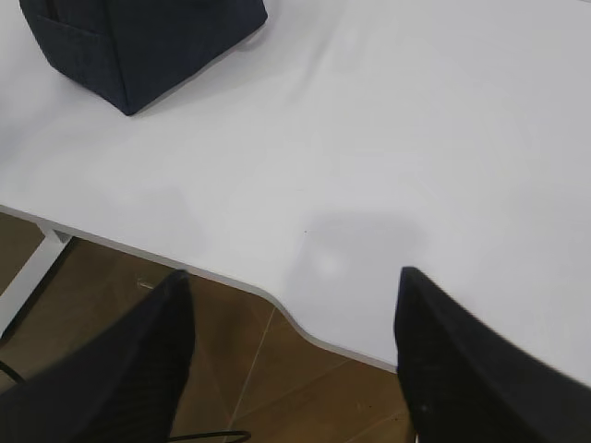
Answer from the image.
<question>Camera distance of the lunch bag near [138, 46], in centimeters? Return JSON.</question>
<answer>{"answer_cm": 42.8}</answer>
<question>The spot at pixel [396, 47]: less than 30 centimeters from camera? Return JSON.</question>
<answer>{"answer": false}</answer>
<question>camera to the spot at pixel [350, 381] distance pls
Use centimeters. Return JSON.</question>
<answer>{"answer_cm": 101.6}</answer>
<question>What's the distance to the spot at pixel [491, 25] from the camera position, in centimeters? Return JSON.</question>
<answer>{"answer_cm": 59.0}</answer>
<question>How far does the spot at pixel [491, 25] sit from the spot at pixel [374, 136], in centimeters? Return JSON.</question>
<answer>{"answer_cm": 26.4}</answer>
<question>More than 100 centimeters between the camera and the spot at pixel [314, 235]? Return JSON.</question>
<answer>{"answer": false}</answer>
